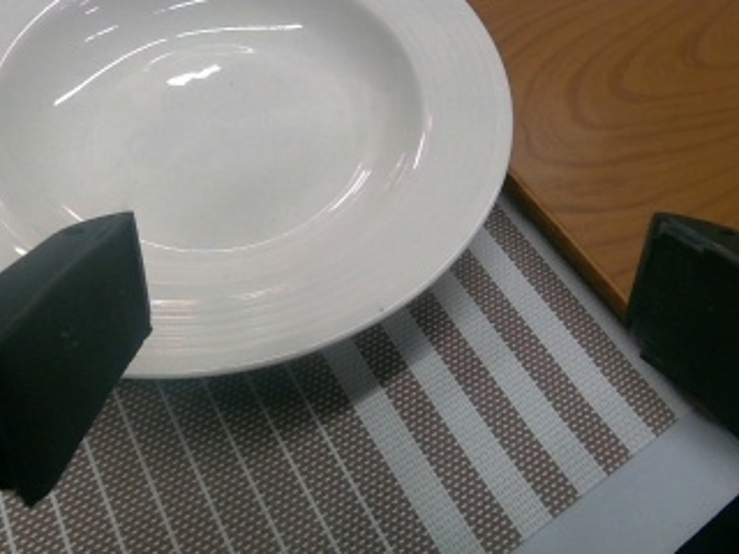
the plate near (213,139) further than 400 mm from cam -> no
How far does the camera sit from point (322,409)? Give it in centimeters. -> It's about 15.8 cm away.
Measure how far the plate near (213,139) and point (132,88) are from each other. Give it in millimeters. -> Estimated: 43 mm.
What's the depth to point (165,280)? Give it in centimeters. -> It's about 16.2 cm away.
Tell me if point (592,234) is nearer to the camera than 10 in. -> yes
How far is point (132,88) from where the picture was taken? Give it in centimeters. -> Estimated at 20.2 cm.
